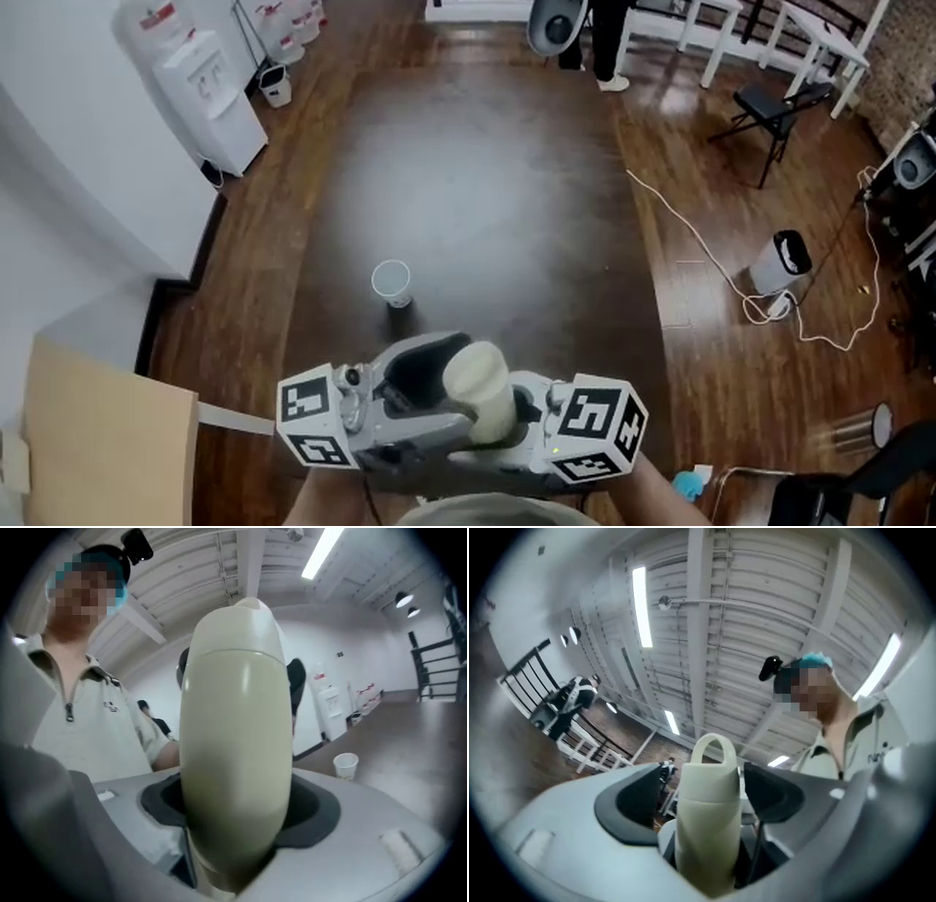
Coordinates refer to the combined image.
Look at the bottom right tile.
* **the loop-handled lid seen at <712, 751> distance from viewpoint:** 388 cm
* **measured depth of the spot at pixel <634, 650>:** 222 cm
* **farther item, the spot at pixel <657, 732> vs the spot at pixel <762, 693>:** the spot at pixel <657, 732>
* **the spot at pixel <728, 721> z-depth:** 287 cm
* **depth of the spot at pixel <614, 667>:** 311 cm
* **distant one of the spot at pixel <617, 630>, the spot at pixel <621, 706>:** the spot at pixel <621, 706>
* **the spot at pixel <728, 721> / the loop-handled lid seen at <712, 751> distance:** 162 cm
